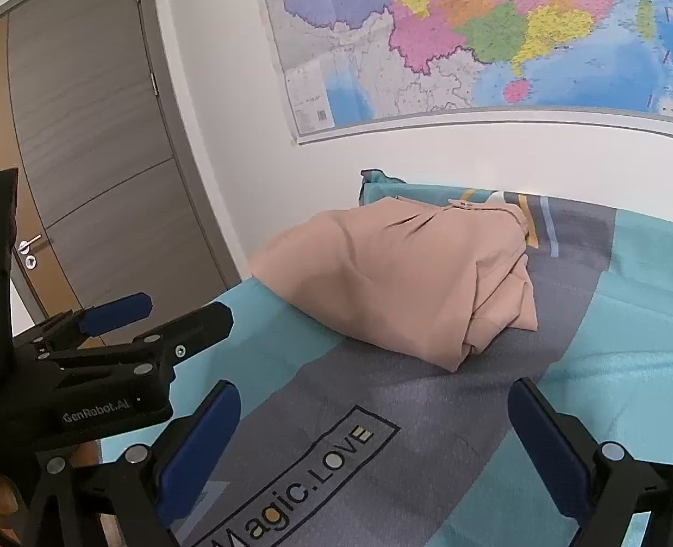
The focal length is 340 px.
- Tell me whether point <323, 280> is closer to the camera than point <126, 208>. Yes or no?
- yes
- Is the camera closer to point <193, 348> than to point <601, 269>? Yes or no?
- yes
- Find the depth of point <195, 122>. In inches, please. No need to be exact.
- ~45 inches
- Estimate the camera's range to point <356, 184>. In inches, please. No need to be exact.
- ~24 inches
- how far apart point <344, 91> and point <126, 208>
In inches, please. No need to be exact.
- ~37 inches
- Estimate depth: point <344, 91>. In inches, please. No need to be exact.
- ~20 inches
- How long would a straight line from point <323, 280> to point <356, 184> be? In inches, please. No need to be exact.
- ~13 inches
